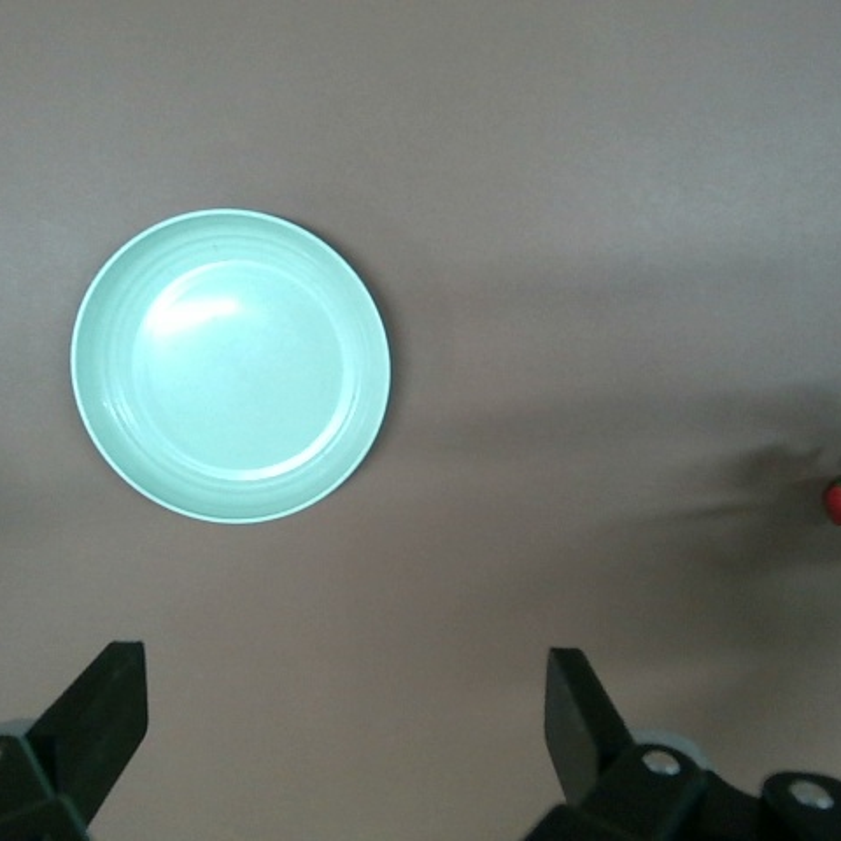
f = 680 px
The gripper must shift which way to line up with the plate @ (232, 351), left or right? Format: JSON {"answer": "left"}
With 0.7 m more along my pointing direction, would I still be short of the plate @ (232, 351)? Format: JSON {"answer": false}
